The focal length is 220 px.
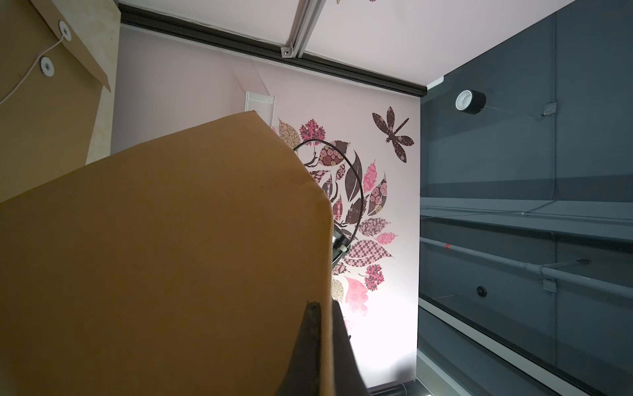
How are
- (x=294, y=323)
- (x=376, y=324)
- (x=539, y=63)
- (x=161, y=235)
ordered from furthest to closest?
(x=539, y=63), (x=376, y=324), (x=161, y=235), (x=294, y=323)

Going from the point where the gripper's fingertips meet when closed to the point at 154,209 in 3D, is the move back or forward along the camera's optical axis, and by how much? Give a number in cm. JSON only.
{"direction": "forward", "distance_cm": 5.1}

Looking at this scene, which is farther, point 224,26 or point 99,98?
point 224,26

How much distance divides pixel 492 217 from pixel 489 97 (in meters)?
1.335

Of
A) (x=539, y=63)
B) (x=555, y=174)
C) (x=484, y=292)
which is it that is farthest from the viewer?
(x=484, y=292)

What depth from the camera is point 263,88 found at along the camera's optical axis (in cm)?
66.5

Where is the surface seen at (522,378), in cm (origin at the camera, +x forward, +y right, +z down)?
(183.0, 168.1, 146.0)

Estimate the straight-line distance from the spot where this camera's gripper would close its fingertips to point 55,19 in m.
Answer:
0.519

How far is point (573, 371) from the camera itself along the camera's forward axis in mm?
1780

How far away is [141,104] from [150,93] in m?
0.034

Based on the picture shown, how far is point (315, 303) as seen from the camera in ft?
0.299

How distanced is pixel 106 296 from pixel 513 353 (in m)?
2.133

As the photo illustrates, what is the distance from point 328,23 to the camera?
56.9 centimetres

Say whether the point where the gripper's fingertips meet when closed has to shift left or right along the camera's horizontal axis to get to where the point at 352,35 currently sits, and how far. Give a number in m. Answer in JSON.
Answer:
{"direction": "right", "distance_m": 0.092}

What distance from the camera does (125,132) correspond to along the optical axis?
1.791 ft

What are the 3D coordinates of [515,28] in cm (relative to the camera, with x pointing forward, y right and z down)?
(54.8, 48.8, -37.6)

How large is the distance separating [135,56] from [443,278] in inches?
134.58

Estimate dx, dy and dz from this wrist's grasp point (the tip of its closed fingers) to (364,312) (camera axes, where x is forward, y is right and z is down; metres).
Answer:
(0.660, 0.155, 0.338)

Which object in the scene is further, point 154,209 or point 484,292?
point 484,292

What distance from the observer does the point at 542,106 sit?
2.054 metres

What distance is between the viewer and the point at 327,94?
2.416ft

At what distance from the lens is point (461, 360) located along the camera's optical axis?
2283mm

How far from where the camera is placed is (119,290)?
0.380ft

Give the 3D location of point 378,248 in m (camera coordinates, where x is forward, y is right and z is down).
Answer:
(0.779, 0.210, 0.190)

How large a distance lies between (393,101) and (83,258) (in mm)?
886

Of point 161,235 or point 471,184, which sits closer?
point 161,235

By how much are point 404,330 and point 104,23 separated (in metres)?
1.140
